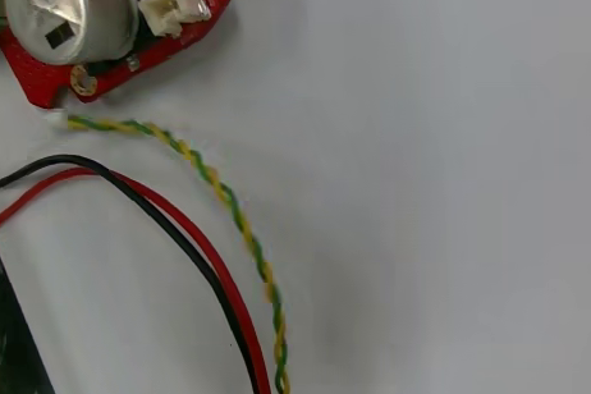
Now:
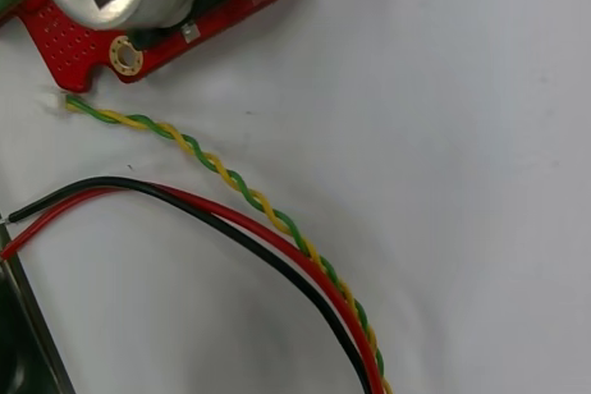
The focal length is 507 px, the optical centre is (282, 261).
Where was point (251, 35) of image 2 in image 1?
[187, 65]
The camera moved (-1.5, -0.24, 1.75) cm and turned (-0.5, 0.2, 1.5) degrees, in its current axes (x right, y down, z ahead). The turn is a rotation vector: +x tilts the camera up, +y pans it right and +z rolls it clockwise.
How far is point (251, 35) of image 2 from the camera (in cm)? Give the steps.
Match in image 1: (187, 65)
Lens distortion: small
With the camera's turn undone = (187, 65) rotated by (0.5, -0.2, -1.5) degrees = (180, 62)
Shift in x = 180 - 251 = -71 px
Pixels from centre = 180 - 282 = -102 px
Depth = (focal length * move right - pixels from centre * move ahead) / shift = (507 * (-1.5) - (-102) * 1.75) / (-71) = (-760.5 - (-178.5)) / (-71) = -582 / (-71) = 8.2 cm
